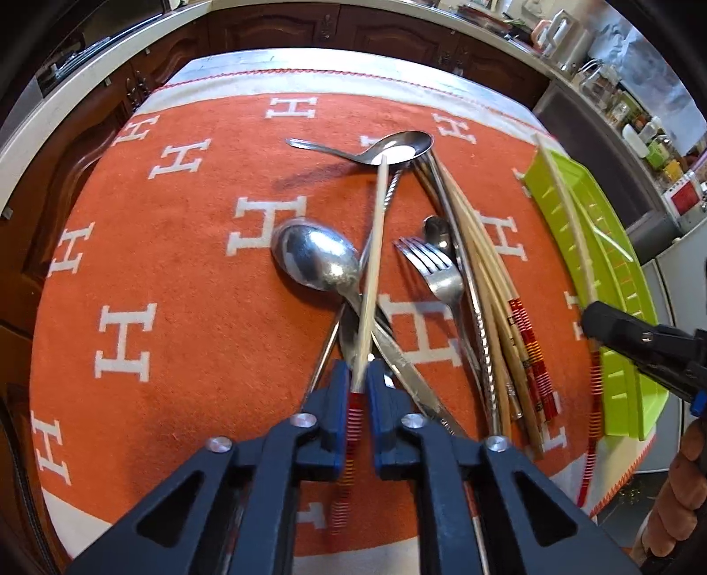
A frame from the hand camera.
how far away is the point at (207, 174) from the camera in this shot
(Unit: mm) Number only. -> 164
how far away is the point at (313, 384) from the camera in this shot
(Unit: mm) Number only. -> 126
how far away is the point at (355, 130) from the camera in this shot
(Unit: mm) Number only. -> 207
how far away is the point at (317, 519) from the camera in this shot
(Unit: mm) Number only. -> 102
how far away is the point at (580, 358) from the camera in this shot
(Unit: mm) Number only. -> 165
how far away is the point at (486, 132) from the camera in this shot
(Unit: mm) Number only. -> 261
